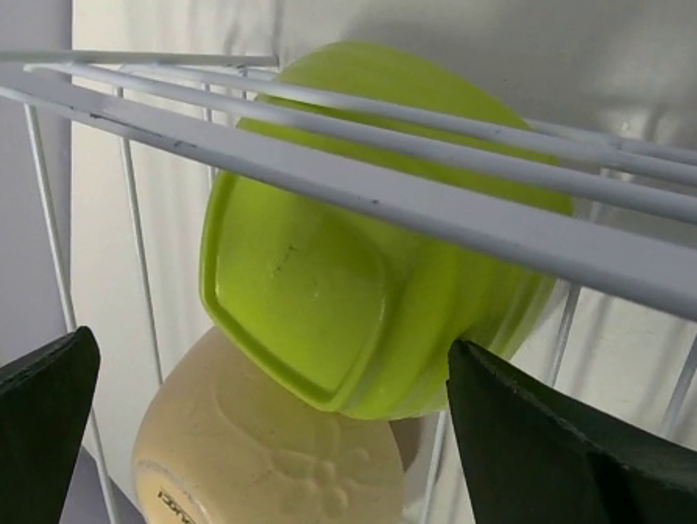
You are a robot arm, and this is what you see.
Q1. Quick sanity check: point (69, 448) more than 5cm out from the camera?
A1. Yep.

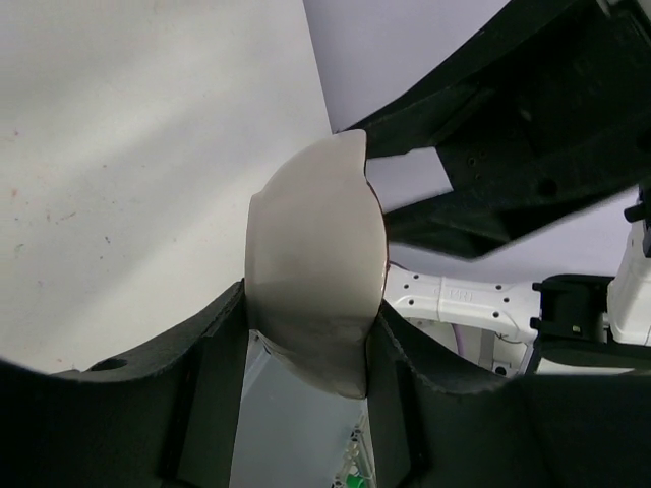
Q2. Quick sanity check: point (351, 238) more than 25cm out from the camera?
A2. Nope.

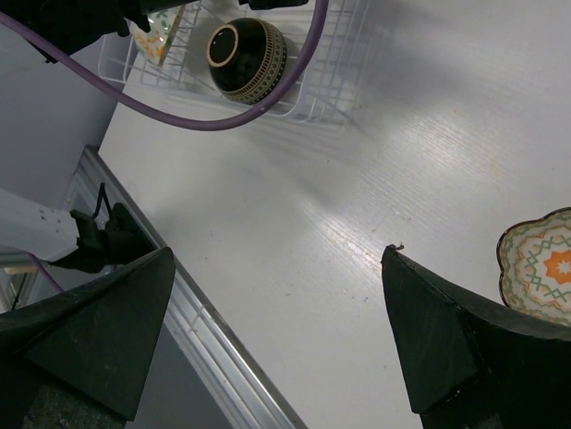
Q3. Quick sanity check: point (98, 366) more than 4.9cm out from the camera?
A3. Yep.

